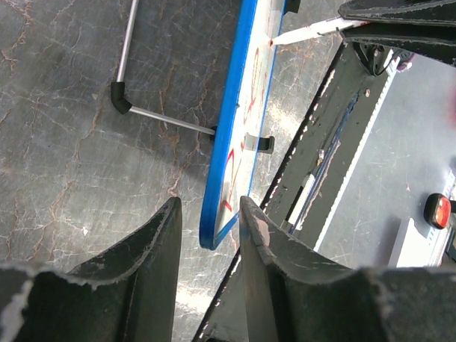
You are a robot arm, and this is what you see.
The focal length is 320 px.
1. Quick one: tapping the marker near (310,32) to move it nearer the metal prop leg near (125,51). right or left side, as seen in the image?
right
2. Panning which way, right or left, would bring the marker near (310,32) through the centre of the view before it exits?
right
